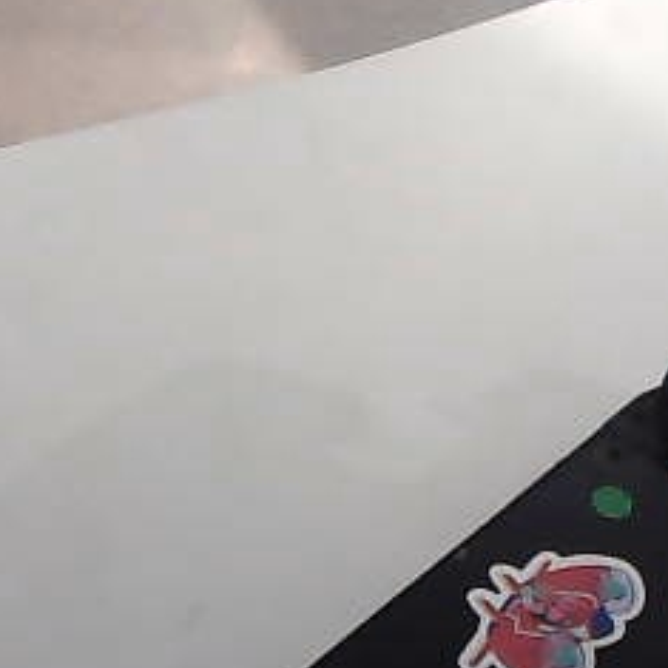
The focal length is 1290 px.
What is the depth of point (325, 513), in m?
0.343
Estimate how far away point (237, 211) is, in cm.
40.8
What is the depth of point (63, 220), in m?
0.394
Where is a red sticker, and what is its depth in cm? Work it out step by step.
Pixel: (552, 612)
Endpoints: (476, 614), (623, 631)
Apparent size = sqrt((623 - 476)**2 + (631 - 614)**2) = 148 px
True size ~ 3.5 cm
Depth = focal length * true size / apparent size = 1290 * 3.5 / 148 = 30.5 cm
